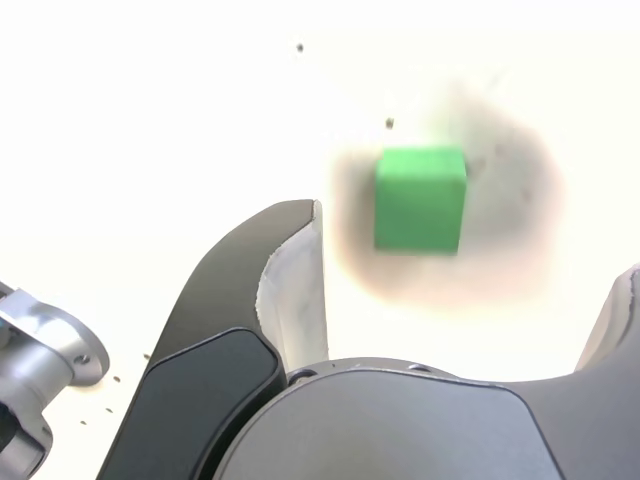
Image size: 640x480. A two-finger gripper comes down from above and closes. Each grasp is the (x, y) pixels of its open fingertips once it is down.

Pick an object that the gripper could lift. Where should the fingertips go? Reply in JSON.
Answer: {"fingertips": [[360, 185], [481, 193]]}

